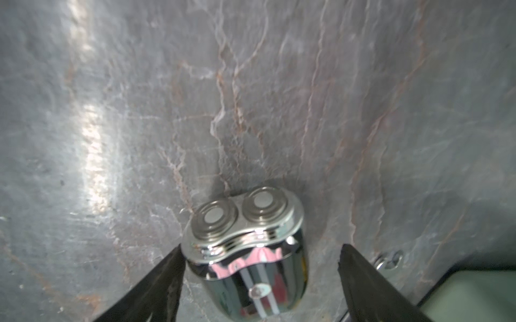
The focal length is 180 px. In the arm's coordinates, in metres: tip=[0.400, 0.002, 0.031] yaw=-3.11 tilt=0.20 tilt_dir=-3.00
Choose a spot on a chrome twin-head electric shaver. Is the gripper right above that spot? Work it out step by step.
Chrome twin-head electric shaver: pixel (245, 251)
Going straight down, the gripper lands at: (260, 258)
Offset right in the picture ≈ -0.008 m
Offset up in the picture ≈ 0.022 m
Picture right, in the arm's axes = (cos(yaw), sin(yaw)) = (cos(-3.11), sin(-3.11)) = (-1.000, -0.032)
Picture up, in the arm's axes = (-sin(yaw), cos(yaw)) = (0.032, -1.000)
Move = offset right × picture right + offset up × picture up = -0.008 × (-1.000, -0.032) + 0.022 × (0.032, -1.000) = (0.009, -0.022) m
New position = tip + move = (0.400, 0.002) + (0.009, -0.022) = (0.409, -0.020) m
Distance to move = √(0.009² + (-0.022)²) = 0.024 m
Lined up (within 0.02 m)? 0.024 ≥ 0.02, so no
